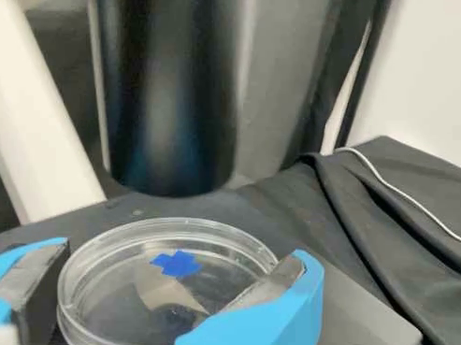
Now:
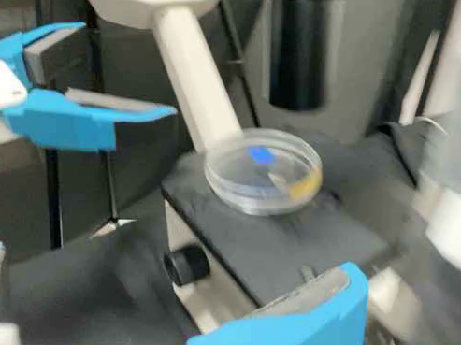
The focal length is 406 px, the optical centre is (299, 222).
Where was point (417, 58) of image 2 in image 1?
[340, 80]
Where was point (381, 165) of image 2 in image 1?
[305, 204]
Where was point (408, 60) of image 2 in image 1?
[330, 81]
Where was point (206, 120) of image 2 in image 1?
[29, 169]
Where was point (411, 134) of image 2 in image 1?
[338, 167]
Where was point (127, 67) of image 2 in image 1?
out of view
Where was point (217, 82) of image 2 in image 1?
[54, 107]
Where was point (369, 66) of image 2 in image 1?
[288, 86]
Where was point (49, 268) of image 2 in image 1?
out of view
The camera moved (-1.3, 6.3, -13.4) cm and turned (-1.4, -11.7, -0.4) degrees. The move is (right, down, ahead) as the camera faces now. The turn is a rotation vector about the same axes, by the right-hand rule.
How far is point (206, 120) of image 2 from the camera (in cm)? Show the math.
Same point in image 1: (29, 169)
Lens distortion: too large to triangulate
Depth by eye ≈ 39.9 cm
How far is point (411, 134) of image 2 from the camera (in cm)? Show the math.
Same point in image 1: (338, 167)
Lens distortion: small
Corrected for the turn = (338, 167) rotated by (1.4, 11.7, 0.4) degrees = (425, 155)
Shift in y = 155 - 134 = 21 px
Pixels from centre = 155 - 222 = -67 px
Depth = (focal length · move down - pixels from centre · move ahead) / shift = (406 · 6.3 - (-67) · (-13.4)) / 21 = (2557.8 - 897.8) / 21 = 1660 / 21 = 79.0 cm
